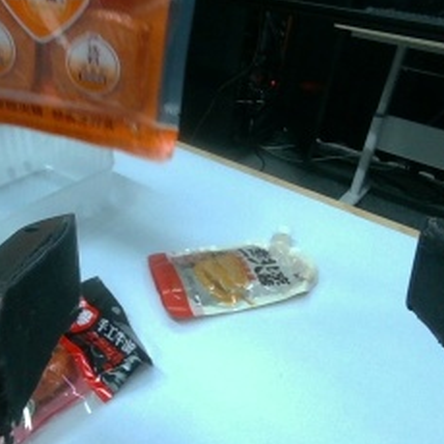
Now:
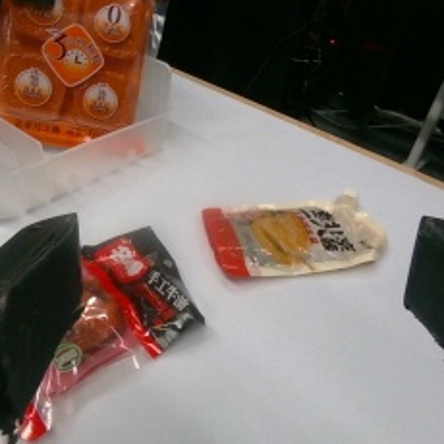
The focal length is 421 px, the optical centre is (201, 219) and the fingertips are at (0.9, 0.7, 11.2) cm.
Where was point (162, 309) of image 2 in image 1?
[112, 354]
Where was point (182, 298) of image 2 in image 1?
[129, 342]
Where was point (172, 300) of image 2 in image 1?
[121, 345]
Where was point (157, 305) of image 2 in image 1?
[106, 351]
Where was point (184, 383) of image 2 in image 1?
[135, 422]
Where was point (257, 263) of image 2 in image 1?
[200, 303]
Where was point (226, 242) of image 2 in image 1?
[171, 285]
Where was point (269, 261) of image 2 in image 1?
[211, 300]
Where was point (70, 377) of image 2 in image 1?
[23, 430]
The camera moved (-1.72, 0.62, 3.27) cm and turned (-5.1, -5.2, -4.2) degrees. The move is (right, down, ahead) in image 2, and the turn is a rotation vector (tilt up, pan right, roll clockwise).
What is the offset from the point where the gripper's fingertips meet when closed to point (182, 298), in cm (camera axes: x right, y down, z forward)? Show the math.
Match in image 1: (129, 342)
Lens distortion: small
With the camera's turn undone = (129, 342) rotated by (5.1, 5.2, 4.2) degrees = (162, 297)
Shift in x = 162 - 182 = -20 px
Pixels from centre = 162 - 201 = -39 px
Depth = (focal length * move right - pixels from centre * move ahead) / shift = (421 * (-1.72) - (-39) * 3.27) / (-20) = (-724.12 - (-127.53)) / (-20) = -596.59 / (-20) = 29.8 cm
Right of the camera = (x - centre x) * depth / focal length = (182 - 201) * 29.8 / 421 = -1.3 cm
Down from the camera = (y - centre y) * depth / focal length = (298 - 219) * 29.8 / 421 = 5.6 cm
Offset = (right, down, depth) - fingertips = (-1.3, 5.6, 29.8) - (0.9, 0.7, 11.2) = (-2.2, 4.9, 18.6) cm
Would the fingertips close on that exact spot? no
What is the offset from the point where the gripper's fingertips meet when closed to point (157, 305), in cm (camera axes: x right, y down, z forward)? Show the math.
Match in image 1: (106, 351)
Lens distortion: small
With the camera's turn undone = (106, 351) rotated by (5.1, 5.2, 4.2) degrees = (139, 303)
Shift in x = 139 - 157 = -18 px
Pixels from centre = 139 - 201 = -62 px
Depth = (focal length * move right - pixels from centre * move ahead) / shift = (421 * (-1.72) - (-62) * 3.27) / (-18) = (-724.12 - (-202.74)) / (-18) = -521.38 / (-18) = 29.0 cm
Right of the camera = (x - centre x) * depth / focal length = (157 - 201) * 29.0 / 421 = -3.0 cm
Down from the camera = (y - centre y) * depth / focal length = (305 - 219) * 29.0 / 421 = 5.9 cm
Offset = (right, down, depth) - fingertips = (-3.0, 5.9, 29.0) - (0.9, 0.7, 11.2) = (-3.9, 5.2, 17.8) cm
Would the fingertips close on that exact spot? no
